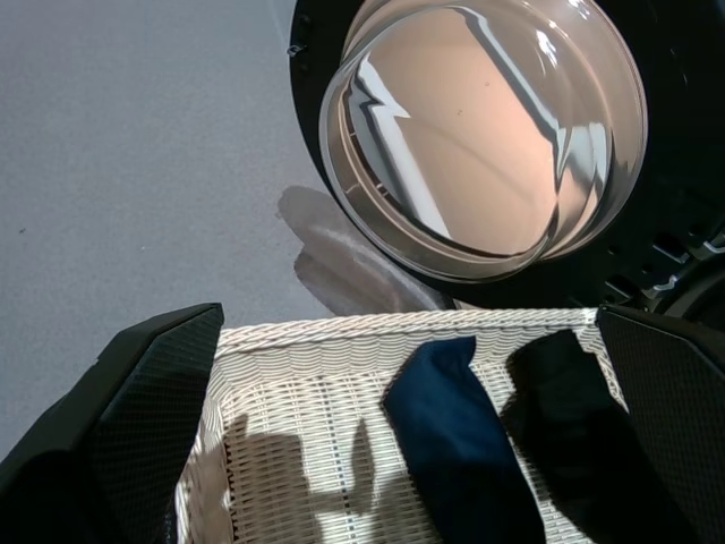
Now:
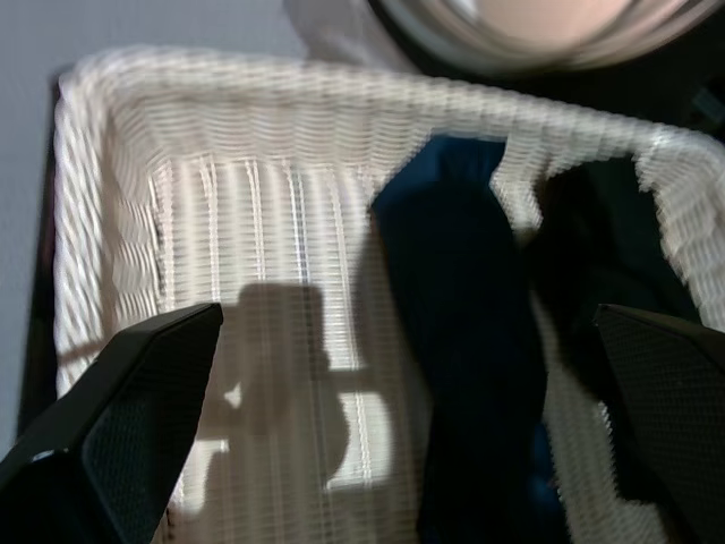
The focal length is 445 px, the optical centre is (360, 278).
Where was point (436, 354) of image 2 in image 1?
[449, 522]
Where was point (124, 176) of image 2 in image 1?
[205, 413]
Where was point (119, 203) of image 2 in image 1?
[204, 435]
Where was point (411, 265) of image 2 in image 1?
[419, 450]
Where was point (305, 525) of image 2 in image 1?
out of view
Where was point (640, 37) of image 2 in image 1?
[554, 254]
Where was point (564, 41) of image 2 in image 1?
[501, 268]
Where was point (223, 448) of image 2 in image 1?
out of view
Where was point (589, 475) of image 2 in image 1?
out of view
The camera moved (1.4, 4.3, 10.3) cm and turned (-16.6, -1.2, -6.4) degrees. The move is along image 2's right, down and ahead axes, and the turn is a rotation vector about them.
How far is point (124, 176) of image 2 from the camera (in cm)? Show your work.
In image 1: (205, 413)
Lens distortion: small
With the camera's turn undone = (205, 413) rotated by (16.6, 1.2, 6.4) degrees = (215, 263)
Disparity in x = 215 - 124 = 91 px
Pixels from centre = 215 - 360 = -145 px
Depth = (focal length * move right - pixels from centre * move ahead) / disparity = (445 * 1.4 - (-145) * 10.3) / 91 = (623 - (-1493.5)) / 91 = 2116.5 / 91 = 23.3 cm
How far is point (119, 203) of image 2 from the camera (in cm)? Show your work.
In image 1: (204, 435)
Lens distortion: small
With the camera's turn undone = (204, 435) rotated by (16.6, 1.2, 6.4) degrees = (213, 283)
Disparity in x = 213 - 119 = 94 px
Pixels from centre = 213 - 360 = -147 px
Depth = (focal length * move right - pixels from centre * move ahead) / disparity = (445 * 1.4 - (-147) * 10.3) / 94 = (623 - (-1514.1)) / 94 = 2137.1 / 94 = 22.7 cm
